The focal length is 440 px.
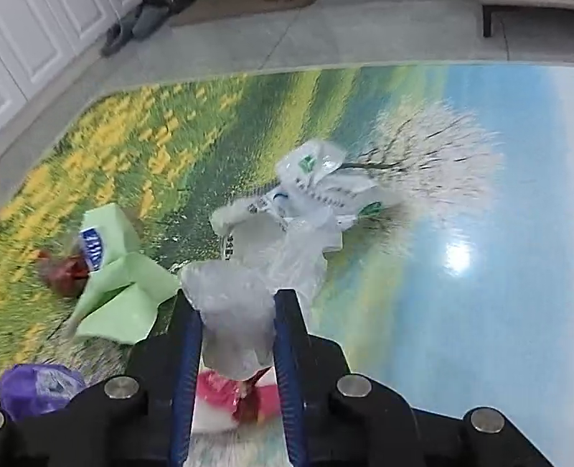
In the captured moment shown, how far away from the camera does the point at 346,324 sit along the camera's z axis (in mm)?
222

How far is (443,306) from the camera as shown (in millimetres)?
212

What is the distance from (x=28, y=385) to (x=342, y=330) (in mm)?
150

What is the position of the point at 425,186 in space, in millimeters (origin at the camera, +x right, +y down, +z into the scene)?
(86, -28, 265)

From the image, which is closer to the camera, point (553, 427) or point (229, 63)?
point (553, 427)

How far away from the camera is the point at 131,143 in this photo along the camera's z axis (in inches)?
15.64

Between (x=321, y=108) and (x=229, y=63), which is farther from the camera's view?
(x=229, y=63)

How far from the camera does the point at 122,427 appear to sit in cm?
7.1

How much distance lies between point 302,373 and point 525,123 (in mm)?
266

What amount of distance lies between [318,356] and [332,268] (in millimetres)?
155

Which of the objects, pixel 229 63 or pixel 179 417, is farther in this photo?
pixel 229 63

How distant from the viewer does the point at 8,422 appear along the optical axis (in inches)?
2.47

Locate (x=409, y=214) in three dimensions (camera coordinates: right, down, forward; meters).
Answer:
(0.073, -0.010, 0.255)

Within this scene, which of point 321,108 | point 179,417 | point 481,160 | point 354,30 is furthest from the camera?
point 354,30

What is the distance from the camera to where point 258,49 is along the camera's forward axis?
1.49 m

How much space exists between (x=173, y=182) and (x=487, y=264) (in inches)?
9.28

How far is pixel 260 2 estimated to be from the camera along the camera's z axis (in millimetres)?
1793

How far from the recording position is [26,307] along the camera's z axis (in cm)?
29.2

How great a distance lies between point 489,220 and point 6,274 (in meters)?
0.37

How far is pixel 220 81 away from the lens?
16.54 inches

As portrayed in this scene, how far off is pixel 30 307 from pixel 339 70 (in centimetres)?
32.5

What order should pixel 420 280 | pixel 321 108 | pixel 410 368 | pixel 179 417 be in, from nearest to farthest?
1. pixel 179 417
2. pixel 410 368
3. pixel 420 280
4. pixel 321 108

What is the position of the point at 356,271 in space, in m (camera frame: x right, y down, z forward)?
(0.038, 0.021, 0.241)
